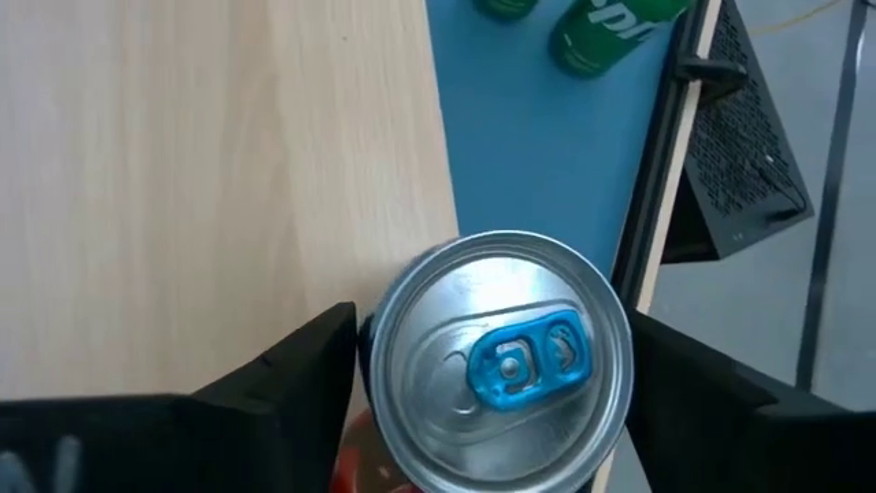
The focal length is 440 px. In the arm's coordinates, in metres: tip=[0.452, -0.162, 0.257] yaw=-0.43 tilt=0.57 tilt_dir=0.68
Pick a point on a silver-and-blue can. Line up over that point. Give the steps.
Silver-and-blue can: pixel (500, 363)
Going straight down, the gripper lands at: (484, 324)
Error right in the picture ≈ -0.005 m (measured parallel to the ground, though from here the point appears right of the landing spot)
Error up in the picture ≈ -0.008 m
Picture right, in the arm's axes = (cos(yaw), sin(yaw)) = (cos(-0.43), sin(-0.43)) = (0.909, -0.417)
Picture up, in the arm's axes = (-sin(yaw), cos(yaw)) = (0.417, 0.909)
Move = error right × picture right + error up × picture up = -0.005 × (0.909, -0.417) + (-0.008) × (0.417, 0.909) = (-0.008, -0.005) m
Goal = tip + move = (0.452, -0.162) + (-0.008, -0.005) = (0.444, -0.167) m
Distance to move = √((-0.008)² + (-0.005)²) = 0.009 m
Lined up to begin with (within 0.02 m)? 0.009 < 0.02, so yes
